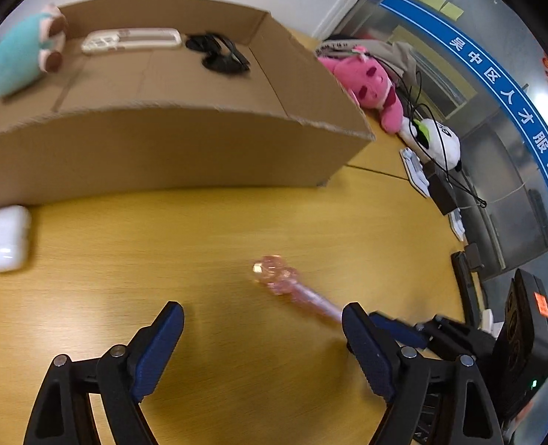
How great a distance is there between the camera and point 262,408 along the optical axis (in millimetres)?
107

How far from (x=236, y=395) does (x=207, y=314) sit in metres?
0.055

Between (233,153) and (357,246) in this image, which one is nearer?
(233,153)

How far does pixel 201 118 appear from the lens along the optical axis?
0.090 metres

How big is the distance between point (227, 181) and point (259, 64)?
25.9 centimetres

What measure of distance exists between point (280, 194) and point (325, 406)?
17.6cm

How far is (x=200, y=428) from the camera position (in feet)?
0.281

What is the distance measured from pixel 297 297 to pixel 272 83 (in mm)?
272

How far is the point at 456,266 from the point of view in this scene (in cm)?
33.0

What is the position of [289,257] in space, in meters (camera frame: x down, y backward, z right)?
(0.026, -0.168, 0.012)

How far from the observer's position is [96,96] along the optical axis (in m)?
0.142

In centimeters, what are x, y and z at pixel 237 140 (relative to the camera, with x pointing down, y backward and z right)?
(-4.4, -11.5, -1.9)

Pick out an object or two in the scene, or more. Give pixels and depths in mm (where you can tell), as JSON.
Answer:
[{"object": "teal plush toy", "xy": [22, 54]}, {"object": "white panda plush", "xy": [438, 141]}, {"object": "cardboard box", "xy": [162, 149], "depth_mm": 101}, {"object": "pale phone case", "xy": [131, 40]}]

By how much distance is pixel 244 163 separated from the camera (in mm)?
141

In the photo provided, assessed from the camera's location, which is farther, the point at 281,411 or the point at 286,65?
the point at 286,65

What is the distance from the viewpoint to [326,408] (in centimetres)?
12.4

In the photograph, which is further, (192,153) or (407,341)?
(407,341)

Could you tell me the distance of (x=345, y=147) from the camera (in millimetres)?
151
